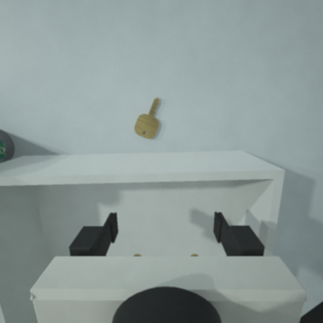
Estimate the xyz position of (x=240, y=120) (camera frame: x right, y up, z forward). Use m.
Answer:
(0.097, 0.050, 0.232)

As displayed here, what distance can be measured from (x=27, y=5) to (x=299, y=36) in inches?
11.63

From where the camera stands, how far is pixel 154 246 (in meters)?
0.272

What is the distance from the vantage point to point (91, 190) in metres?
0.249

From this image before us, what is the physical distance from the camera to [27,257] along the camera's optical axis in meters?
0.232

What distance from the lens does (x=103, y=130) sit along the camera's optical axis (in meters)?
0.233

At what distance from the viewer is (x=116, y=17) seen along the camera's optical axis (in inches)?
8.01

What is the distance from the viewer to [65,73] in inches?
8.52

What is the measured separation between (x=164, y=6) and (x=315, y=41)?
0.569 ft

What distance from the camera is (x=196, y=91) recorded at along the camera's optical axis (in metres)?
0.223

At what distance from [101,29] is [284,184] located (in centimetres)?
29.2

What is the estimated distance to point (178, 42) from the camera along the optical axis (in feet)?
0.690

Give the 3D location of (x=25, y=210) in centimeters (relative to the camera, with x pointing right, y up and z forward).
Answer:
(-16.5, -6.0, 23.0)

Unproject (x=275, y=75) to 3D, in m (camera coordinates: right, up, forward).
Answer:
(0.132, 0.100, 0.220)

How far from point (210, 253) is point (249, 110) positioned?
0.205 m

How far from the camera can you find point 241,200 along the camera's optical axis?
22.7 centimetres

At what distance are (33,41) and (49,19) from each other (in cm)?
2.9
